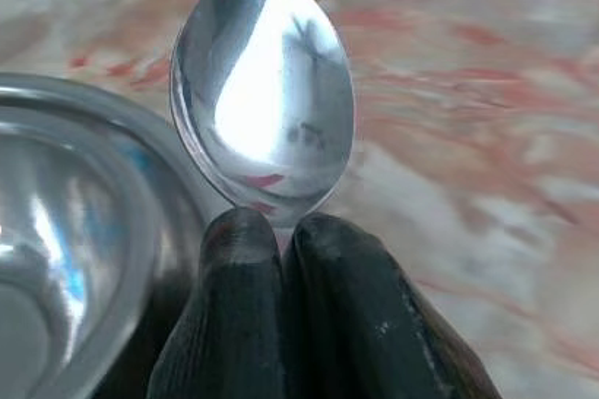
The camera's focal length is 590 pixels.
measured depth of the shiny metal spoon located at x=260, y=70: 0.13 metres
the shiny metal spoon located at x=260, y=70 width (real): 0.05 metres
